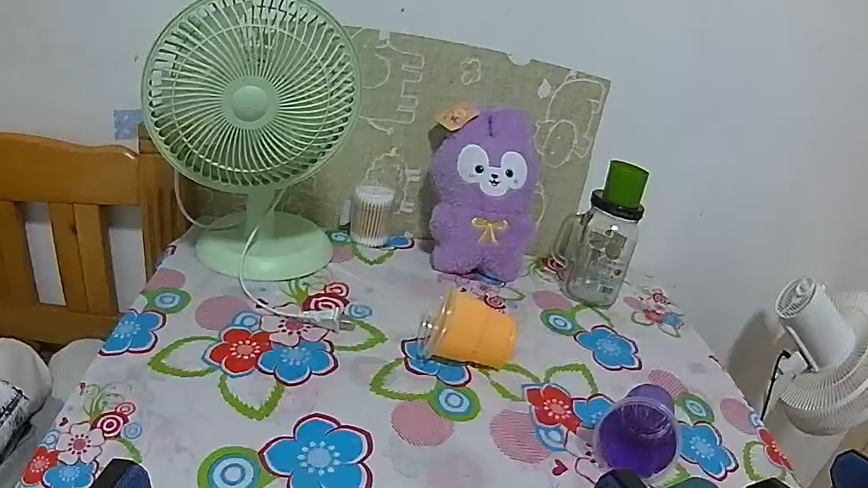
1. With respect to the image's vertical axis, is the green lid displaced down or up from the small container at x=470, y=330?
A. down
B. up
B
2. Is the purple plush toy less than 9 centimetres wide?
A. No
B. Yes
A
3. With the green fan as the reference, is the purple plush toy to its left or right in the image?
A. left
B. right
B
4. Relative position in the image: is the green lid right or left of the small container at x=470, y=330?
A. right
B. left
A
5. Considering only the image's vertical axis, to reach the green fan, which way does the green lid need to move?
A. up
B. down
A
